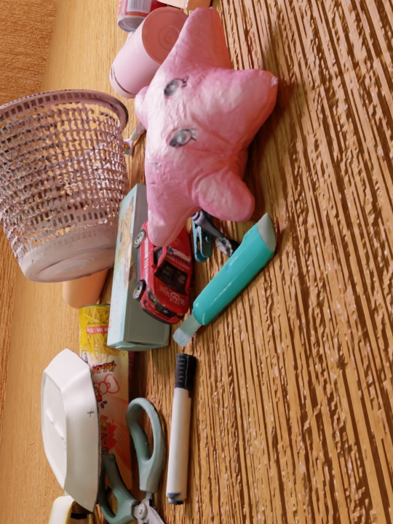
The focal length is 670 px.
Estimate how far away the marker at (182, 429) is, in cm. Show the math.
Edge pixels: (186, 353), (175, 504)
Physical size across the view ≈ 13.4 cm
Apparent size = sqrt((186 - 175)^2 + (504 - 353)^2) = 151 px
Distance from the camera = focal length * physical size / apparent size = 670 * 13.4 / 151 = 59.5 cm
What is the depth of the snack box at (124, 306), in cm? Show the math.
Edge pixels: (144, 185), (132, 351)
Physical size across the view ≈ 18.1 cm
Apparent size = sqrt((144 - 132)^2 + (351 - 185)^2) = 166 px
Distance from the camera = focal length * physical size / apparent size = 670 * 18.1 / 166 = 73.1 cm
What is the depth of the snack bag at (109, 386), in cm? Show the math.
Edge pixels: (90, 305), (132, 488)
Physical size across the view ≈ 22.5 cm
Apparent size = sqrt((132 - 90)^2 + (488 - 305)^2) = 188 px
Distance from the camera = focal length * physical size / apparent size = 670 * 22.5 / 188 = 80.2 cm
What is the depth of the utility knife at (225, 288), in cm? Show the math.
Edge pixels: (274, 224), (181, 347)
Physical size across the view ≈ 12.6 cm
Apparent size = sqrt((274 - 181)^2 + (347 - 224)^2) = 154 px
Distance from the camera = focal length * physical size / apparent size = 670 * 12.6 / 154 = 54.8 cm
